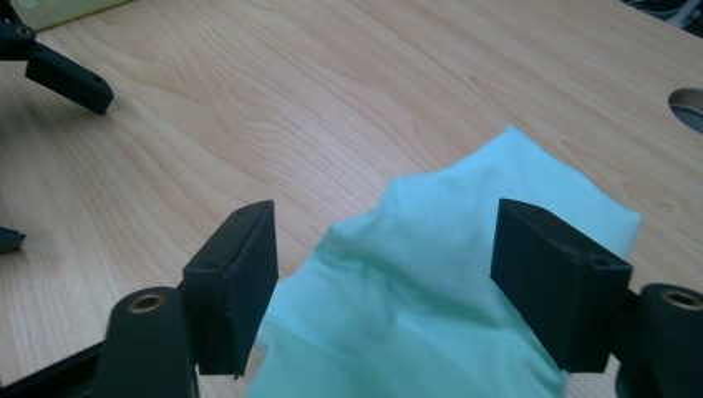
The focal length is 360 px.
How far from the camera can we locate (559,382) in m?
0.128

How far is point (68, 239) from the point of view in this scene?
17.6cm

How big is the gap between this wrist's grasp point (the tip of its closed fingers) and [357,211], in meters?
0.077

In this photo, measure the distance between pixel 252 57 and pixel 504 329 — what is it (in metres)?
0.231

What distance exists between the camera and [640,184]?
0.205 m

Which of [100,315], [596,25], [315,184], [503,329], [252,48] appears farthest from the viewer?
[596,25]

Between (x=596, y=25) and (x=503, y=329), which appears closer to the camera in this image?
(x=503, y=329)

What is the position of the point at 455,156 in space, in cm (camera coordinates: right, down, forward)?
(6.1, -2.5, 21.2)

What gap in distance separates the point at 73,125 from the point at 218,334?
219mm

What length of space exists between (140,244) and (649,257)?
0.254 m

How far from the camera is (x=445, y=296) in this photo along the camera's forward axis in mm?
135

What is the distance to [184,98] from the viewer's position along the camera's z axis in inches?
9.10

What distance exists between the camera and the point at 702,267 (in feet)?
0.586

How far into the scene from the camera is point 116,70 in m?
0.244

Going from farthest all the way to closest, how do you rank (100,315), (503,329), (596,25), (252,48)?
(596,25) > (252,48) > (100,315) > (503,329)

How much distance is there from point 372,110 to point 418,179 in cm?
10.5

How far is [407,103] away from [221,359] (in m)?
0.201

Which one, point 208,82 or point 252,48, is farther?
point 252,48

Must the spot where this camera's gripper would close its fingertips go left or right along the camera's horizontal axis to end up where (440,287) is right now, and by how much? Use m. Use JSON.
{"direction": "right", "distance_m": 0.025}

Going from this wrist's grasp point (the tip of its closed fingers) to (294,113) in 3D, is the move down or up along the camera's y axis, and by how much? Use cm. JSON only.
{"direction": "up", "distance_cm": 6.0}

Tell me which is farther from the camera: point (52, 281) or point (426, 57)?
point (426, 57)

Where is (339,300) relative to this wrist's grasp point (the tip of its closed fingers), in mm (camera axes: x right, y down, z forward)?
(-13, 33, 28)

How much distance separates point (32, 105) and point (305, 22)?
191 millimetres

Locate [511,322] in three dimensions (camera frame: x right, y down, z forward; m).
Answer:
(0.061, 0.047, 0.136)

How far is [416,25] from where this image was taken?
28.3 centimetres

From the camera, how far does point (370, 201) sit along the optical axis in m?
0.192

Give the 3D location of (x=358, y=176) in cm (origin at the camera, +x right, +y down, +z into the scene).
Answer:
(0.5, -1.2, 20.1)
